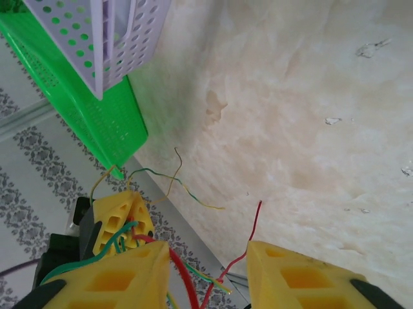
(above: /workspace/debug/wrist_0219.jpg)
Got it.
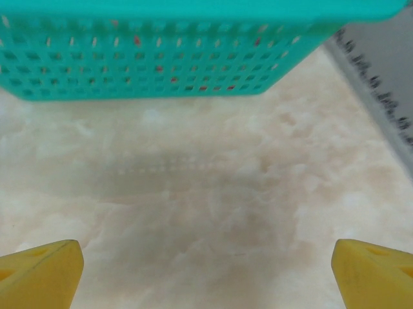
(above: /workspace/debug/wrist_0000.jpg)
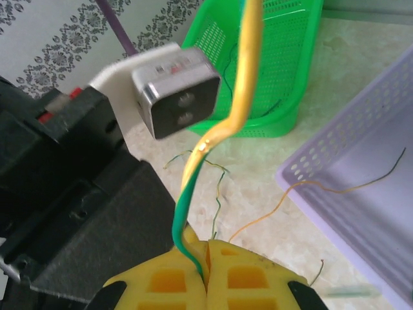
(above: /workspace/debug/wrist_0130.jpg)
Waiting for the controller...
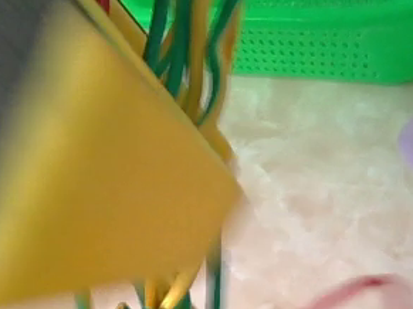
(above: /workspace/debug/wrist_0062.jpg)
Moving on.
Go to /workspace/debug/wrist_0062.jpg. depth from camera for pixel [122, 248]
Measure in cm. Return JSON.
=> {"result_cm": 6.6}
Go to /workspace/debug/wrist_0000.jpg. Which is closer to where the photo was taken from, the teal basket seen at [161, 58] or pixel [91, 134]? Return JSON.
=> {"result": "teal basket seen at [161, 58]"}
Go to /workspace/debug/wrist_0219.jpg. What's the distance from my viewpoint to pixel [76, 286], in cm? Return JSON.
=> {"result_cm": 6.3}
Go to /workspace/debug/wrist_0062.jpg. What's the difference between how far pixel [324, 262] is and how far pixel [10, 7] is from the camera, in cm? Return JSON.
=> {"result_cm": 29.2}
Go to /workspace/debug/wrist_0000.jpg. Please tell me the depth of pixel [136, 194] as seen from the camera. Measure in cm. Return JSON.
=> {"result_cm": 16.6}
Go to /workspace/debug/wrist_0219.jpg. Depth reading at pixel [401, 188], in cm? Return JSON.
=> {"result_cm": 16.1}
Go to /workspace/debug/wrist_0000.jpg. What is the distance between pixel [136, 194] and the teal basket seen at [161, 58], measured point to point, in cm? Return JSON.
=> {"result_cm": 8.6}
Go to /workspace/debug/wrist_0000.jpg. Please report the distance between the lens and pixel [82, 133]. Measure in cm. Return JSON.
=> {"result_cm": 17.9}
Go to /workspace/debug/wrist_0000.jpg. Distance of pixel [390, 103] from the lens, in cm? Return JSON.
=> {"result_cm": 28.0}
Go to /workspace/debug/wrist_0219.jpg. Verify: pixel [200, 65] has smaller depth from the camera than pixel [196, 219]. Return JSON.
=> {"result": true}
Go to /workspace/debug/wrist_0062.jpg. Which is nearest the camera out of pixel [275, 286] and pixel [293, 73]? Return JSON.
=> {"result": "pixel [275, 286]"}
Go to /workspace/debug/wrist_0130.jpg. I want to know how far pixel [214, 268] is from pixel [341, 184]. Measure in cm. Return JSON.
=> {"result_cm": 32.2}
